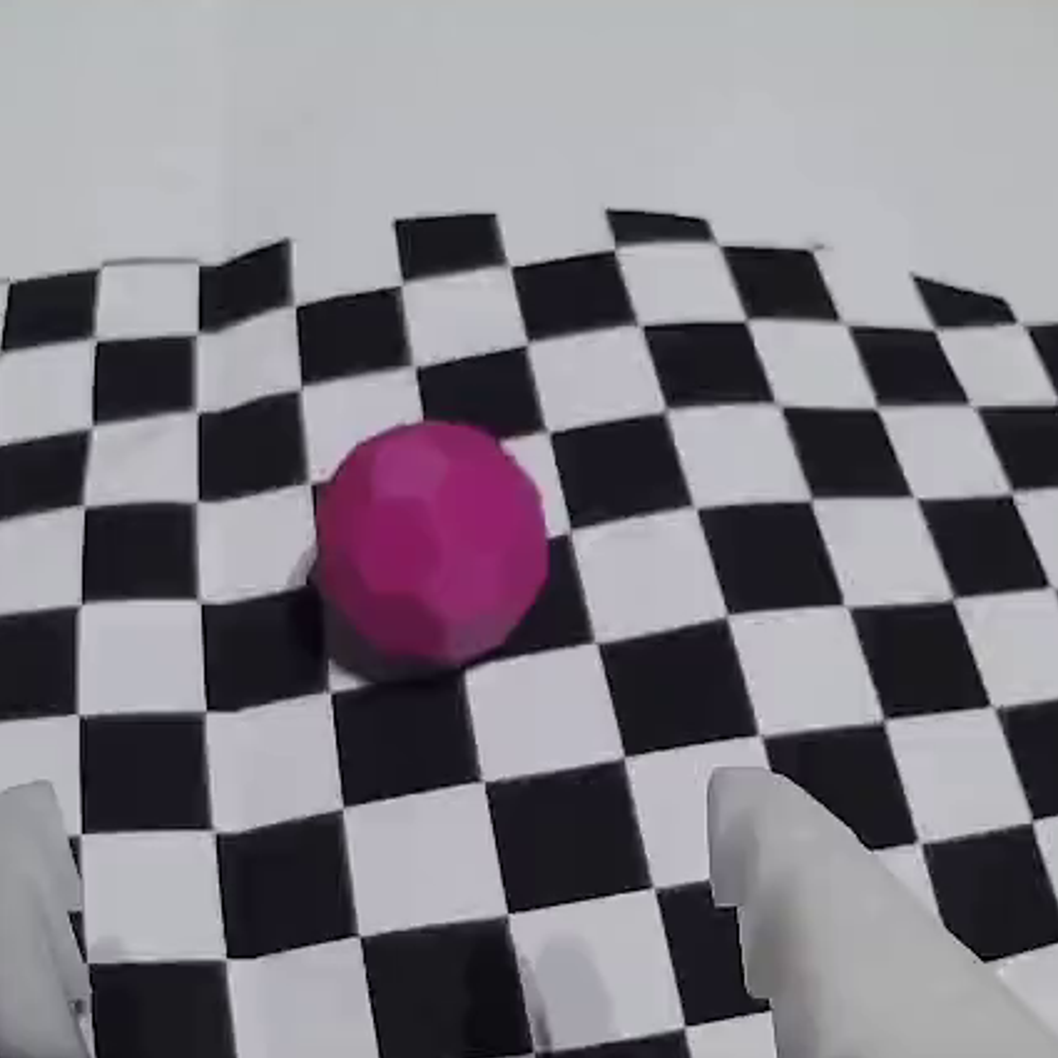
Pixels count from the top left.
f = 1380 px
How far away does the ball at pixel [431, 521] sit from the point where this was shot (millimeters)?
179 millimeters
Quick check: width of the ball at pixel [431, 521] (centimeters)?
3.2 centimeters
